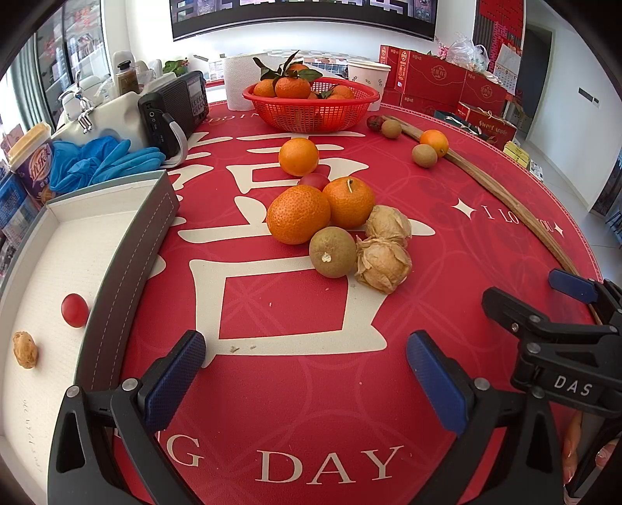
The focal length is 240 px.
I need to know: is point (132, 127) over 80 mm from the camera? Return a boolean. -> true
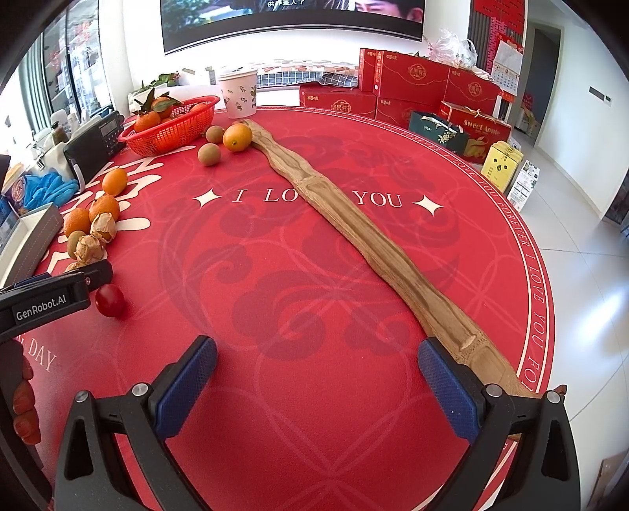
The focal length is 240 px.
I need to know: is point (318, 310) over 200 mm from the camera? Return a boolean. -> false
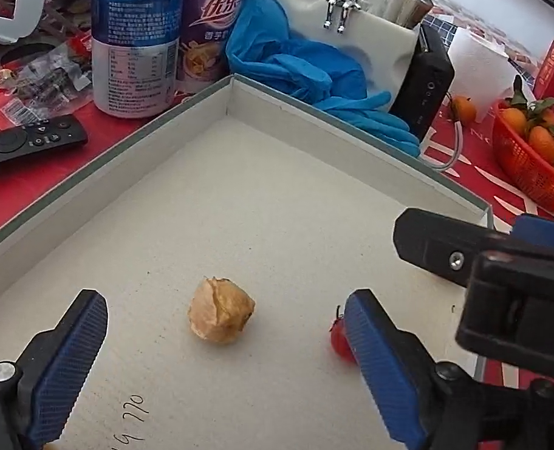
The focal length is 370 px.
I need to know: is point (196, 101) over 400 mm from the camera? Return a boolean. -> false
